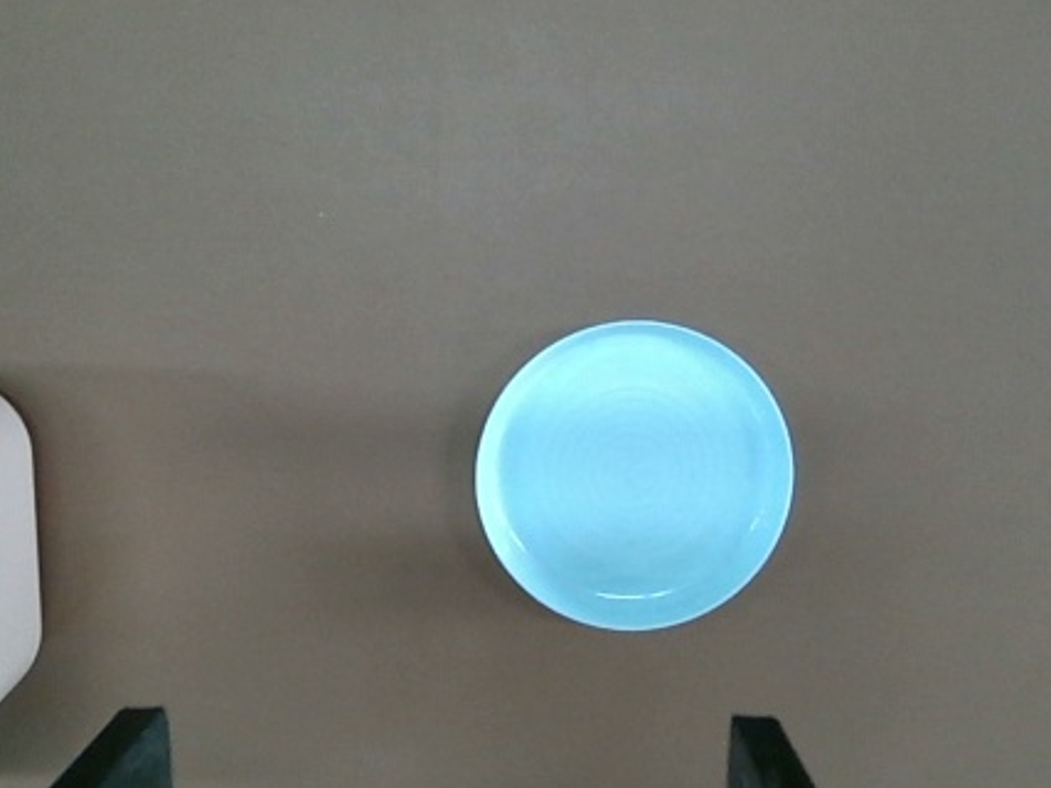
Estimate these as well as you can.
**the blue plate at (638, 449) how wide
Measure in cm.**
18.6 cm

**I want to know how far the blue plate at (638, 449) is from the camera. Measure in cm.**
56.8 cm

